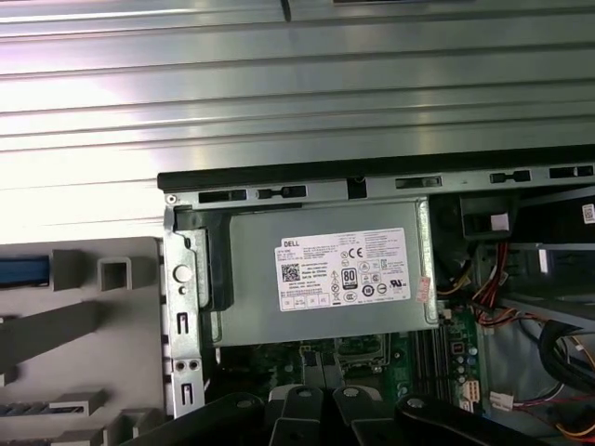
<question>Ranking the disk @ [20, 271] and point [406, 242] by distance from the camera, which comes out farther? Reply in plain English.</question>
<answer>The more distant is the disk @ [20, 271].</answer>
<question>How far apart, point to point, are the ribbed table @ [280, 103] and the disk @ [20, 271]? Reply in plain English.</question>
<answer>Close to 278 mm.</answer>
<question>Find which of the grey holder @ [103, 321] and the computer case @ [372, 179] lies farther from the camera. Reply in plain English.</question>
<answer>The grey holder, I'd say.</answer>
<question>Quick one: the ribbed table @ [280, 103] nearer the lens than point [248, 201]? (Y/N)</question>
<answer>N</answer>
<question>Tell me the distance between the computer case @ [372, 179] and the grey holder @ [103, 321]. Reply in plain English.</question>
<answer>Somewhere around 303 mm.</answer>
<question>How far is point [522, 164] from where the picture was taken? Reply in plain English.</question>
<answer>It's about 212 mm away.</answer>
